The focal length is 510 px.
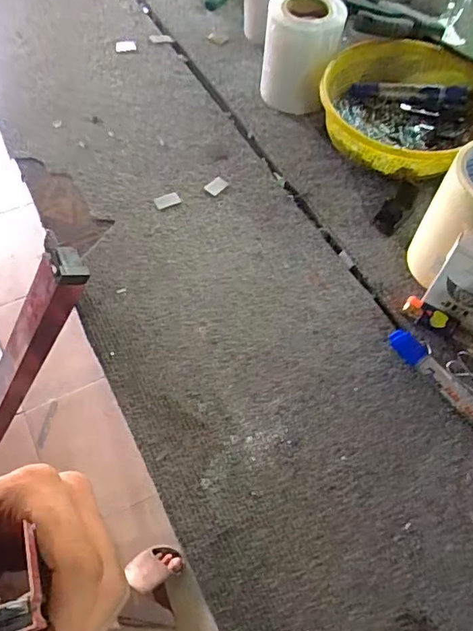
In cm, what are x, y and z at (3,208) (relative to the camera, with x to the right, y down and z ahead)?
(-88.5, -40.5, 193.1)

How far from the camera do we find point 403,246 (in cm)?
52.9

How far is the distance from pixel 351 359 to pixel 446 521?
150 millimetres

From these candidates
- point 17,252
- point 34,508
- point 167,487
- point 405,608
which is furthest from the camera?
point 17,252

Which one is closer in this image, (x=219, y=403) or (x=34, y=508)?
(x=34, y=508)

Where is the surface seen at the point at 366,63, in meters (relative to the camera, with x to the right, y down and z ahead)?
(0.152, -0.294, 0.615)

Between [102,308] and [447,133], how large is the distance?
420 millimetres

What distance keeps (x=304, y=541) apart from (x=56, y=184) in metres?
0.457

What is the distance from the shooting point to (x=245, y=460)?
1.343 ft

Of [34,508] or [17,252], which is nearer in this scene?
[34,508]

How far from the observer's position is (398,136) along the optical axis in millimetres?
594

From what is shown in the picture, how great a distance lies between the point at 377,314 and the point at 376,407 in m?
0.096

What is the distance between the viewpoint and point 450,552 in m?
0.370

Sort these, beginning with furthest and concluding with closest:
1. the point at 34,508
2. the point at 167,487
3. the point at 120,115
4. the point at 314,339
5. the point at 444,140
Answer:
1. the point at 120,115
2. the point at 444,140
3. the point at 314,339
4. the point at 167,487
5. the point at 34,508

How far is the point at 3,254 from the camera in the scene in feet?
6.281

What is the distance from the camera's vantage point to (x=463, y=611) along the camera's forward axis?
350 millimetres

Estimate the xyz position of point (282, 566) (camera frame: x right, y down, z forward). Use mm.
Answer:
(34, 187, 366)

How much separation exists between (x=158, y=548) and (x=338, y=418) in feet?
3.418

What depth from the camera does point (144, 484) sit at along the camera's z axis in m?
1.384

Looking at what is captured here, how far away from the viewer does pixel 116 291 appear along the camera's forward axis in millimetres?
499

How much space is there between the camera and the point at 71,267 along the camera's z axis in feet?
1.496

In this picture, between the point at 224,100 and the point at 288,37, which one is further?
the point at 224,100

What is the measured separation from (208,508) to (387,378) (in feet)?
0.621
